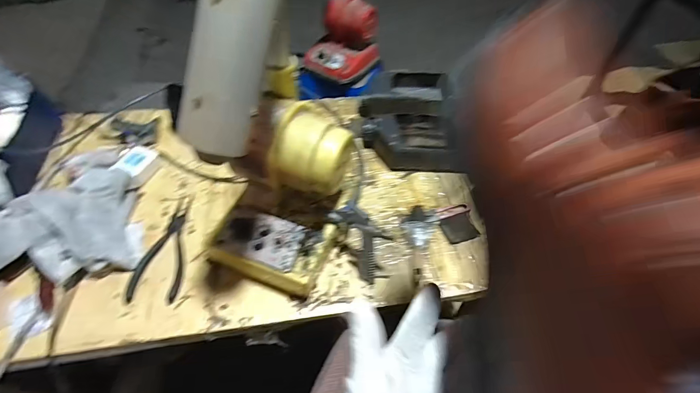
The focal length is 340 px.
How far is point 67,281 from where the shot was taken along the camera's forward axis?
491 millimetres

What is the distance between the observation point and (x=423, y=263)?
1.712 ft

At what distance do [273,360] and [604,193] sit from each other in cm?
88.2

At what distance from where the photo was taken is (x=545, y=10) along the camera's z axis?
21.2cm

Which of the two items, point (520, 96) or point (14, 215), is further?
point (14, 215)

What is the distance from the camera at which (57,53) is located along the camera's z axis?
5.568ft

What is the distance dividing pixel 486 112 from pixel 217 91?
0.704ft

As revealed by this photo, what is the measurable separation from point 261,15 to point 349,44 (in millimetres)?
871

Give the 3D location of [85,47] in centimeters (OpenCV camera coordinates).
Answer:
(-134.4, -75.7, 174.7)

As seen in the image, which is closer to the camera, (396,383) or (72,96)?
(396,383)

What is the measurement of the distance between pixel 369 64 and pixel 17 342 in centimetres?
105.5

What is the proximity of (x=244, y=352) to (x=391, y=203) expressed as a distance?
56.0cm

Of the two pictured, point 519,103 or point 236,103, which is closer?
point 519,103

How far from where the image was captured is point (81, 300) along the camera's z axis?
501 mm

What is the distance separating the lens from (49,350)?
1.499 ft

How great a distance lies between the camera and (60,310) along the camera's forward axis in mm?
482

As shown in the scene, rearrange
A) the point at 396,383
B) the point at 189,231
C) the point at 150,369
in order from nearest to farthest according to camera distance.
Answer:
1. the point at 396,383
2. the point at 189,231
3. the point at 150,369

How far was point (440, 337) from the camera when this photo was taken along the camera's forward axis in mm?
289

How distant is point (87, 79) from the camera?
1.680 m

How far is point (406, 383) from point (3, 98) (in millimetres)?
777

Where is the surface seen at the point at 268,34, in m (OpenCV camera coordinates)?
(-0.070, -0.138, 0.292)

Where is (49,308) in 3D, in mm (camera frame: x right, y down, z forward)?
(-419, 157, 481)

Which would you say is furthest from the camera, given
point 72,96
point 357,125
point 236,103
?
point 72,96
